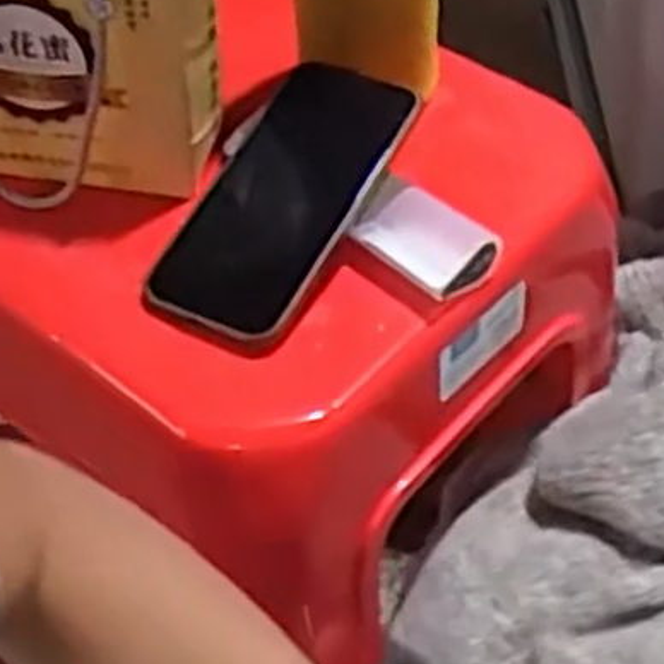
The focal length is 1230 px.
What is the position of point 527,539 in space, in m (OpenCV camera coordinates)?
(0.105, 0.111, 0.662)

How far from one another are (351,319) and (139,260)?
110 mm

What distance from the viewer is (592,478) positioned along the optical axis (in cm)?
64.5

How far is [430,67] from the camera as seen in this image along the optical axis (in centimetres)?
65.7

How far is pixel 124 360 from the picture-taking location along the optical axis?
0.589 meters

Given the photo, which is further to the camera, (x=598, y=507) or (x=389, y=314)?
(x=598, y=507)

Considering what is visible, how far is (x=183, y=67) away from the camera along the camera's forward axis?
567 mm

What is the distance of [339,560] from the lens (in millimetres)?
612

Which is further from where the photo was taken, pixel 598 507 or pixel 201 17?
pixel 598 507

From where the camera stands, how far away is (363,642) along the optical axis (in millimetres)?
626

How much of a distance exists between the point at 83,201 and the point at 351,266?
0.478 feet

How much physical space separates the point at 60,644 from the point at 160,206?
265 millimetres

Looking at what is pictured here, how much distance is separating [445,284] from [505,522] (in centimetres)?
17.6

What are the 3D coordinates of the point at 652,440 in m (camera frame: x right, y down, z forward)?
(0.165, 0.056, 0.639)

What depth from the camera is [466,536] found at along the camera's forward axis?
0.681 metres

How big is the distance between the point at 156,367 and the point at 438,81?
22.9 cm

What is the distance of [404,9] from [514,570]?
0.297m

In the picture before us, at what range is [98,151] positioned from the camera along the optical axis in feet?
1.984

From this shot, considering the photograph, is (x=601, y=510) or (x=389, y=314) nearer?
(x=389, y=314)

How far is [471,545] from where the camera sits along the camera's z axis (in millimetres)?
673

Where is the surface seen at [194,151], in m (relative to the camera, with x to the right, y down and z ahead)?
(-0.069, -0.090, 0.607)
